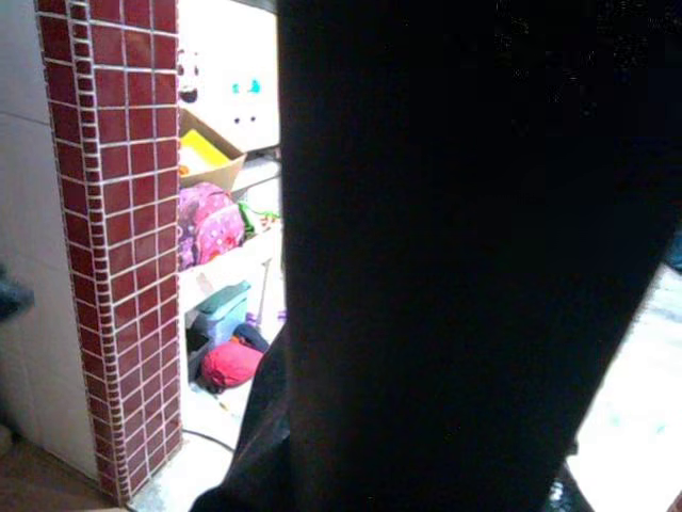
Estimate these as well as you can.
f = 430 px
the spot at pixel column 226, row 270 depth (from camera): 1002 mm
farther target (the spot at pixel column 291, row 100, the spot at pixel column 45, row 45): the spot at pixel column 45, row 45
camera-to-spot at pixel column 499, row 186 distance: 54 mm
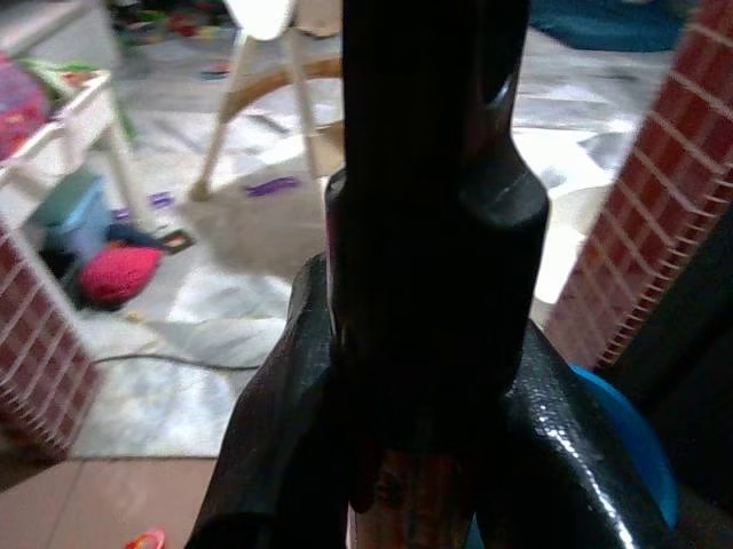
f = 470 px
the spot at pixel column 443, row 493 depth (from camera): 69 mm
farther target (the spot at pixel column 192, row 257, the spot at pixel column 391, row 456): the spot at pixel column 192, row 257
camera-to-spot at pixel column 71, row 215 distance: 968 mm
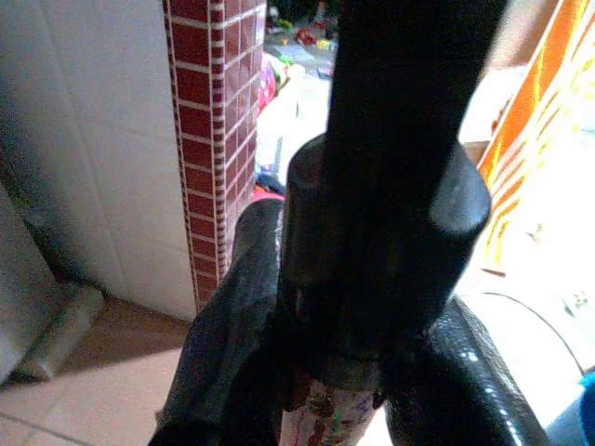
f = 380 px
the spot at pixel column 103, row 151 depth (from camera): 595 mm
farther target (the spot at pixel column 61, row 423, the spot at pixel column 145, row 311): the spot at pixel column 145, row 311
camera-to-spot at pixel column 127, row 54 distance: 473 mm
